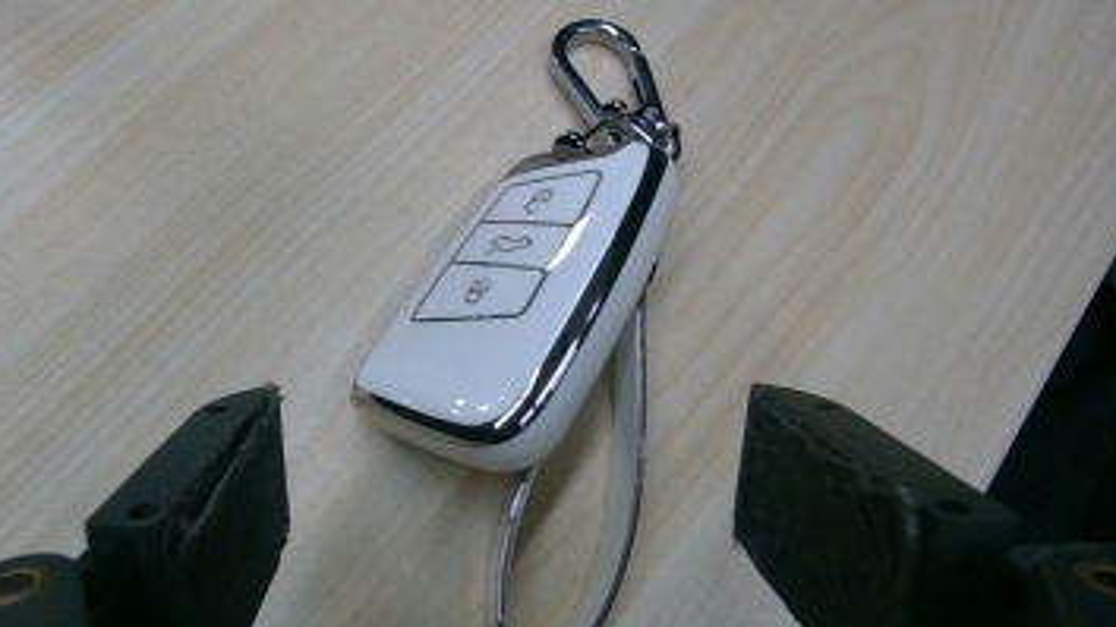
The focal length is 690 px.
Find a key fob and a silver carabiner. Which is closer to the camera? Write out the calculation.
Key fob: at (480, 370), depth ≈ 11.2 cm
Silver carabiner: at (644, 124), depth ≈ 15.2 cm
Compare the depths: 11.2 < 15.2
Closer: key fob
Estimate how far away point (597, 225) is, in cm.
11.9
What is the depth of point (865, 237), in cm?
15.2
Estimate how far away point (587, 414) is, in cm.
13.5
